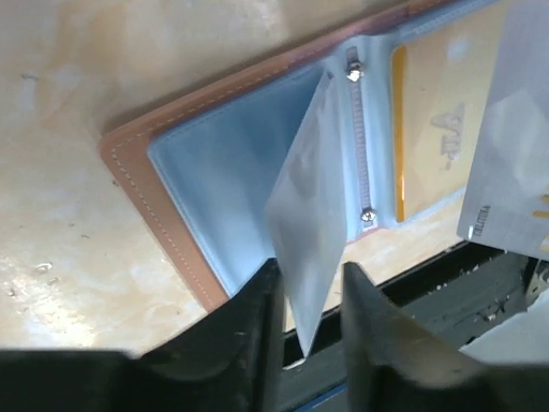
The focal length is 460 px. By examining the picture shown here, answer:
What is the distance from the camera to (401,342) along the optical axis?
0.262 ft

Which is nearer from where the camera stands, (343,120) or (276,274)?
(276,274)

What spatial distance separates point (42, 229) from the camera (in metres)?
0.146

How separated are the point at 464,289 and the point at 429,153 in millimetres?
163

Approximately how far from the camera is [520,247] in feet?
0.427

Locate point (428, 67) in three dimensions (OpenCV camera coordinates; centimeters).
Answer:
(5.3, -4.8, 15.7)

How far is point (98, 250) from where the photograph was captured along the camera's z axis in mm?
160

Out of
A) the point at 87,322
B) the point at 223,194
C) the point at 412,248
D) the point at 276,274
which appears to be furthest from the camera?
the point at 412,248

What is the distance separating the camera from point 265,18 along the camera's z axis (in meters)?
0.130

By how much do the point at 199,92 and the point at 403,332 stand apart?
88 millimetres

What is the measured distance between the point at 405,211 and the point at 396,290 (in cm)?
8.6

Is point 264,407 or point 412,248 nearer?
point 264,407

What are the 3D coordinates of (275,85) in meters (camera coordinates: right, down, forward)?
(0.000, -0.036, 0.140)

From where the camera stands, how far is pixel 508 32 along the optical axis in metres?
0.078

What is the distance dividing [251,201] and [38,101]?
0.235 ft

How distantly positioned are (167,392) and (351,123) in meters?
0.134

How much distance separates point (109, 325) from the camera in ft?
0.615

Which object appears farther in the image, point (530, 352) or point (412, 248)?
point (530, 352)

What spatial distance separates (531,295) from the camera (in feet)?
1.178

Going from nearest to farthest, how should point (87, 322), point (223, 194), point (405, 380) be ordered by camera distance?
1. point (405, 380)
2. point (223, 194)
3. point (87, 322)

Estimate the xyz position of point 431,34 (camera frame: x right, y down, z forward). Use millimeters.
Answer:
(51, -56, 148)

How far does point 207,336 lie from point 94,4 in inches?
3.19

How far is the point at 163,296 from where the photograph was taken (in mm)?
189
